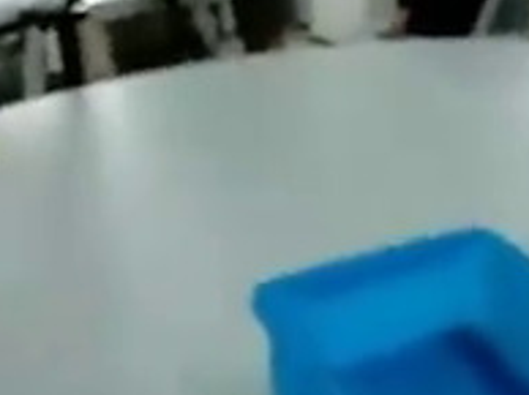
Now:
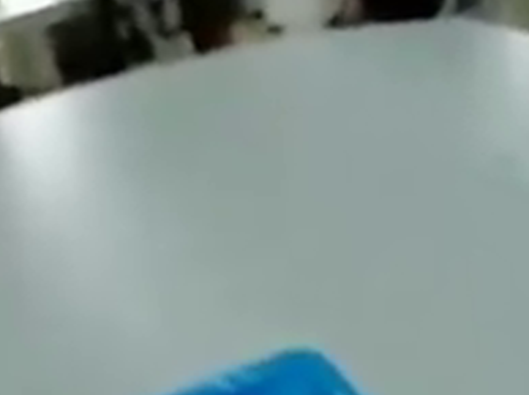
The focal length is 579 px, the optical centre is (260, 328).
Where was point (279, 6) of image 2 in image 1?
[325, 19]
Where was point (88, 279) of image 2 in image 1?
[252, 202]
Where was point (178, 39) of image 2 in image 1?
[232, 42]
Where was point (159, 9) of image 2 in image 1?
[217, 12]
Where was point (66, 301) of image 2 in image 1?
[237, 215]
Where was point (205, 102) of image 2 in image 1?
[310, 85]
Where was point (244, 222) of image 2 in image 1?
[374, 173]
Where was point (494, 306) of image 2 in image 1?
out of view
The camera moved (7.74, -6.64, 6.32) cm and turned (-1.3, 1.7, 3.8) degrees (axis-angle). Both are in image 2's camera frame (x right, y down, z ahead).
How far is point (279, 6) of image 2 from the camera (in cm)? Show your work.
Same point in image 1: (325, 19)
Lens distortion: too large to triangulate
Estimated depth ~ 366.8 cm
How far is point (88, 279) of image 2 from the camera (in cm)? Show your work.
Same point in image 1: (252, 202)
Lens distortion: too large to triangulate
Estimated depth ~ 32.8 cm
